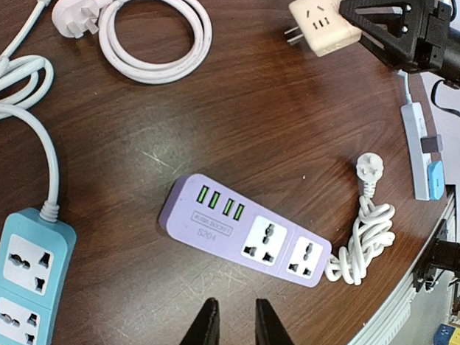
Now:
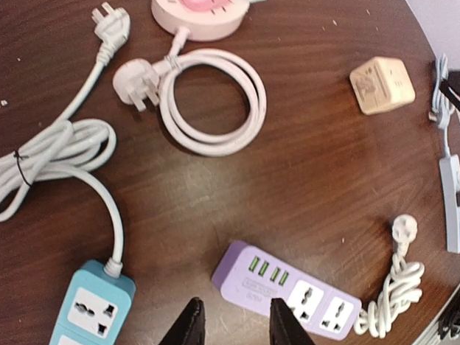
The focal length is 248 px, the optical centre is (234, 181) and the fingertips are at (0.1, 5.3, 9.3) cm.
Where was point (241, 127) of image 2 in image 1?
[185, 56]
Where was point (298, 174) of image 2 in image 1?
[249, 104]
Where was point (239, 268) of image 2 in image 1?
[186, 199]
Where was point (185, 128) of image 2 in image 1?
[125, 57]
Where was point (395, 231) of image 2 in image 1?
[360, 170]
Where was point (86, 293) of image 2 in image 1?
[20, 241]
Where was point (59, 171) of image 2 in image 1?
out of view
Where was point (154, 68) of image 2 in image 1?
[94, 0]
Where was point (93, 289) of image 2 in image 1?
[27, 235]
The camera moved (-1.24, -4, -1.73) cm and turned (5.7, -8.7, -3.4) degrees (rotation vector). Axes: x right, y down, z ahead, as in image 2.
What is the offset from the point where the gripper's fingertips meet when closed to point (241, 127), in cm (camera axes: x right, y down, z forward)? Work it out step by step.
Match in image 1: (185, 56)
Lens distortion: too large to triangulate
Estimated depth ≈ 22.0 cm
Right of the camera = (x − centre x) × depth / focal length = (241 − 234) × 22.0 / 248 = 0.6 cm
Down from the camera = (y − centre y) × depth / focal length = (127 − 181) × 22.0 / 248 = -4.8 cm
Offset = (right, down, depth) − fingertips = (0.6, -4.8, 22.0) − (0.1, 5.3, 9.3) = (0.5, -10.1, 12.7) cm
Between the fingers? no
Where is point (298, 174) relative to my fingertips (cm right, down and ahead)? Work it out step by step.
Match in image 1: (249, 104)
Lens distortion: small
Corrected for the turn = (249, 104) rotated by (-5.7, 8.7, 3.4) degrees = (290, 131)
Parallax in y = 131 − 174 = -43 px
Pixels from centre = 131 − 181 = -50 px
Depth = (focal length × move down − pixels from centre × move ahead) / parallax = (248 × (-4) − (-50) × (-1.73)) / (-43) = (-992 − 86.5) / (-43) = -1078.5 / (-43) = 25.1 cm
Right of the camera = (x − centre x) × depth / focal length = (298 − 234) × 25.1 / 248 = 6.5 cm
Down from the camera = (y − centre y) × depth / focal length = (174 − 181) × 25.1 / 248 = -0.7 cm
Offset = (right, down, depth) − fingertips = (6.5, -0.7, 25.1) − (0.1, 5.3, 9.3) = (6.4, -6.0, 15.8) cm
Between the fingers? no
